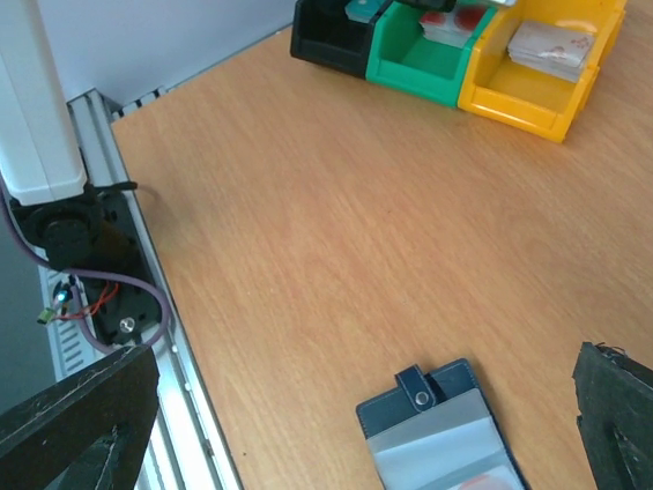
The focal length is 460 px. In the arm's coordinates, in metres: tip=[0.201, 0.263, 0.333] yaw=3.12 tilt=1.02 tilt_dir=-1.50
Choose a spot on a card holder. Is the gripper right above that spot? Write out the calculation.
Card holder: at (432, 435)
Spot straight below the gripper: (425, 459)
Gap right in the picture ≈ 0.007 m
Gap up in the picture ≈ 0.015 m
Picture right, in the arm's axes = (cos(yaw), sin(yaw)) = (cos(3.12), sin(3.12)) = (-1.000, 0.022)
Picture up, in the arm's axes = (-sin(yaw), cos(yaw)) = (-0.022, -1.000)
Move = gap right × picture right + gap up × picture up = 0.007 × (-1.000, 0.022) + 0.015 × (-0.022, -1.000) = (-0.007, -0.015) m
Target = tip + move = (0.201, 0.263) + (-0.007, -0.015) = (0.194, 0.248) m
Distance to move = √((-0.007)² + (-0.015)²) = 0.017 m
Lined up (within 0.02 m)? 0.017 < 0.02, so yes
